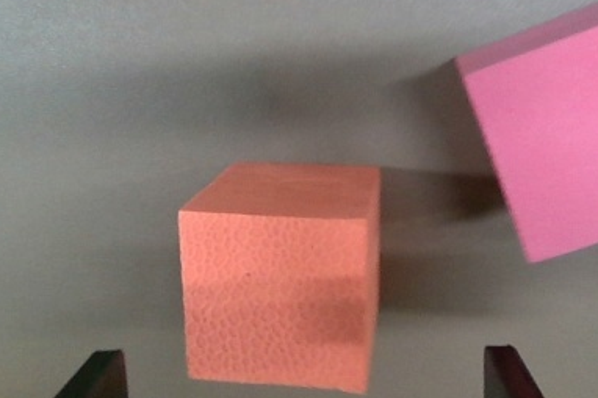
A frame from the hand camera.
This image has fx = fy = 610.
Q: Turn the photo upside down with a half-turn. Is the orange block located at column 277, row 238 then to the right or left of the pink block located at column 590, row 108?
A: right
Q: If this photo were mirrored left-to-right, would the pink block located at column 590, row 108 then appear to the right of the orange block located at column 277, row 238?
A: no
